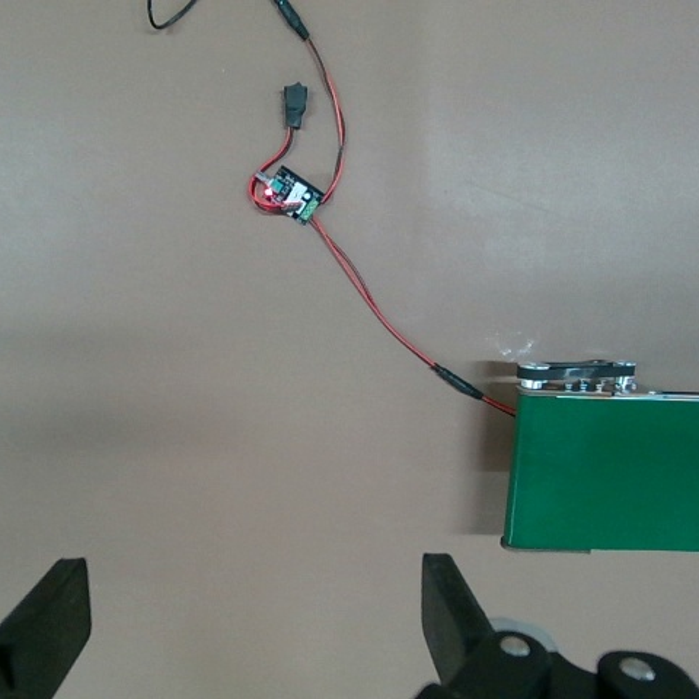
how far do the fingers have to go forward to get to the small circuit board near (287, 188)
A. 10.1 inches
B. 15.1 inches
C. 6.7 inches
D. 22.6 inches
B
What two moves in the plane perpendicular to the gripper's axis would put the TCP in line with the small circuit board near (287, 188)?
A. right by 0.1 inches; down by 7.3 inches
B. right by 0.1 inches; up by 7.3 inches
B
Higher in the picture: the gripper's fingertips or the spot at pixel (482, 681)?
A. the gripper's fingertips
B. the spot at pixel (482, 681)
A
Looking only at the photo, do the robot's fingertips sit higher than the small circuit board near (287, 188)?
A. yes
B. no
B
